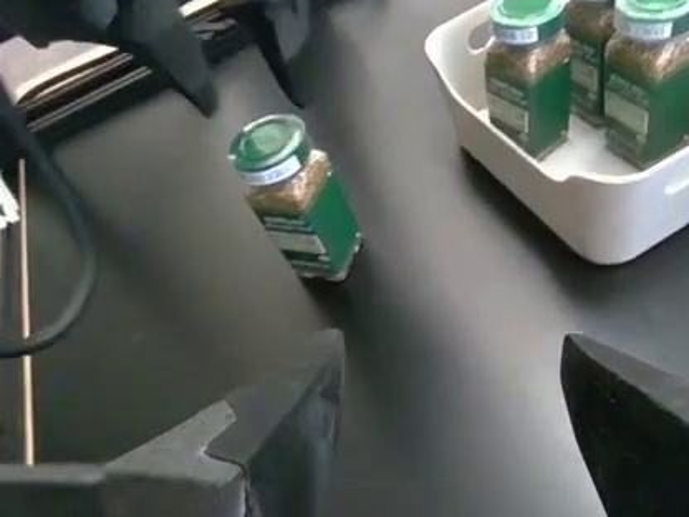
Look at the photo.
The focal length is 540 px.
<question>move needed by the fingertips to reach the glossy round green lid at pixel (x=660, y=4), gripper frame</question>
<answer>12.7 cm right; 8.4 cm up; 21.9 cm forward</answer>
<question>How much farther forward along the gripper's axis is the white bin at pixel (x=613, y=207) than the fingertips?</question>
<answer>17.3 cm</answer>
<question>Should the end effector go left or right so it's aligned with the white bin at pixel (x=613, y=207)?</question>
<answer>Right</answer>
